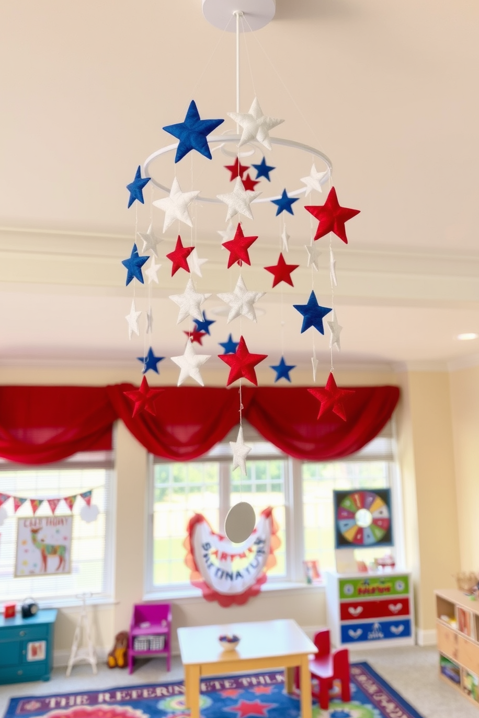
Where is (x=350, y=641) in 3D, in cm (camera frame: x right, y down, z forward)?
(98, 250, 534)

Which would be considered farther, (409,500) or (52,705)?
(409,500)

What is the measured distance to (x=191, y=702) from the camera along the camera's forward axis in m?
3.73

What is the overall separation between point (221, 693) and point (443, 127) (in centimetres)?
433

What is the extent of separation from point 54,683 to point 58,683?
3 centimetres

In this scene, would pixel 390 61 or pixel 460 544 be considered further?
pixel 460 544

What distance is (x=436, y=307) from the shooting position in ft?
9.07

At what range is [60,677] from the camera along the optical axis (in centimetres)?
489

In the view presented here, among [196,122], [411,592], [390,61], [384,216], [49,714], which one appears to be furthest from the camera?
[411,592]

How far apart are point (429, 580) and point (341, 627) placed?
37.3 inches

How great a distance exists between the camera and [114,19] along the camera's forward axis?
121 cm

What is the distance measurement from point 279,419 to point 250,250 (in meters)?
3.28

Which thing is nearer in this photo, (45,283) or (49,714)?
(45,283)

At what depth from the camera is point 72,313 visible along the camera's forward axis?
353 cm

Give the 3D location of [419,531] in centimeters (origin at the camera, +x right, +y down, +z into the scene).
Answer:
(167, 161, 560)

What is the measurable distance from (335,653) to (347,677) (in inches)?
7.6

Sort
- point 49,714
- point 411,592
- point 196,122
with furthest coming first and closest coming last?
point 411,592 > point 49,714 > point 196,122

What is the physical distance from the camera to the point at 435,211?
2.22 metres

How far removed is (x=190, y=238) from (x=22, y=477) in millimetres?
3627

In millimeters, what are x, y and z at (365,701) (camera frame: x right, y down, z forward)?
(901, 2452, 4332)

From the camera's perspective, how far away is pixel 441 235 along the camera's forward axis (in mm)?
2467

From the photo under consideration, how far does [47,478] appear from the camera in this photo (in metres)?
5.35

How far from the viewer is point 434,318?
12.4ft
